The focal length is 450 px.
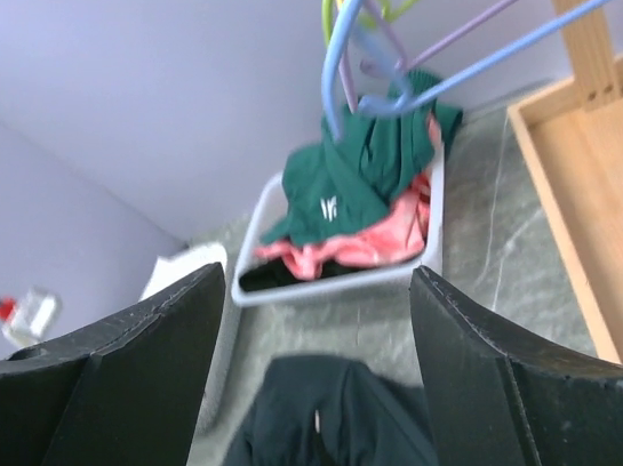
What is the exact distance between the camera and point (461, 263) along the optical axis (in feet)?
2.007

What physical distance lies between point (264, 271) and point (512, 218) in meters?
0.367

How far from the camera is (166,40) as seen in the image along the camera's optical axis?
2.322 feet

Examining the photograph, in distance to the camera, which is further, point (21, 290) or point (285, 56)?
point (21, 290)

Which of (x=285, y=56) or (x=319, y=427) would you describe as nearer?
(x=319, y=427)

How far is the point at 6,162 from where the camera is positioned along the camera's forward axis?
859 mm

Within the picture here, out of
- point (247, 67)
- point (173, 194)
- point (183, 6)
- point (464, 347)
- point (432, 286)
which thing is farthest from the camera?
point (173, 194)

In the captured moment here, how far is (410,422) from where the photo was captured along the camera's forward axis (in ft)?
1.484

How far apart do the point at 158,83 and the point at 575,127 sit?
0.666 metres

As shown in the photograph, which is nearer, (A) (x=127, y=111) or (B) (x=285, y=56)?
(B) (x=285, y=56)

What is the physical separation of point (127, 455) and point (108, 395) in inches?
0.60

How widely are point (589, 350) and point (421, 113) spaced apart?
329 millimetres

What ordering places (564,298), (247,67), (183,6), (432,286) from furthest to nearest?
(247,67), (183,6), (564,298), (432,286)

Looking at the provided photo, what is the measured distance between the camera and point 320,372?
58.0cm

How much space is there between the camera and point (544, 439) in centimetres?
5.6

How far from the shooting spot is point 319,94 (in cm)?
75.9

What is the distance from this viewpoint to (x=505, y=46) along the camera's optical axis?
0.654 m

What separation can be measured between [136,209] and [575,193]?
2.954 ft

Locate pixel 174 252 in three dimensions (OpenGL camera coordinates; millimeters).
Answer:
(-339, -49, -1127)

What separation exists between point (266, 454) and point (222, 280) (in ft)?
1.476

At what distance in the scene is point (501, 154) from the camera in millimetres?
673

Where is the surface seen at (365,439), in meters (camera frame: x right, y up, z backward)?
(0.058, -0.222, -0.486)

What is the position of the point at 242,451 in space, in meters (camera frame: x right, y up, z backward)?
(-0.093, -0.297, -0.619)
